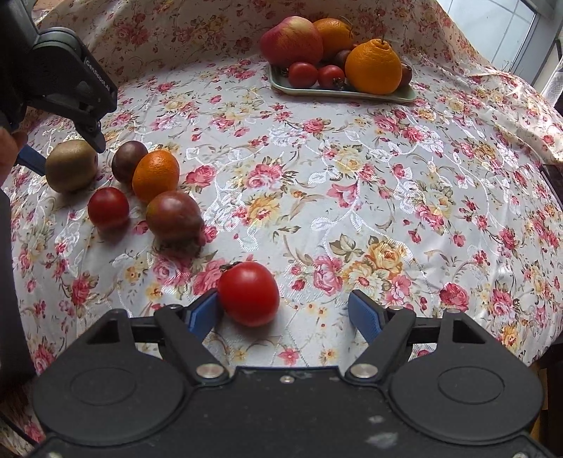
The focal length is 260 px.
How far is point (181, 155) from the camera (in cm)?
20.4
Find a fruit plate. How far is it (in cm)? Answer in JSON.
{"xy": [405, 94], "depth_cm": 26.9}
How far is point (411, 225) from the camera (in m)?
0.182
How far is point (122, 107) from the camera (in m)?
0.243
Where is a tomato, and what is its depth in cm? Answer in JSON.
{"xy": [247, 288], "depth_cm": 11.6}
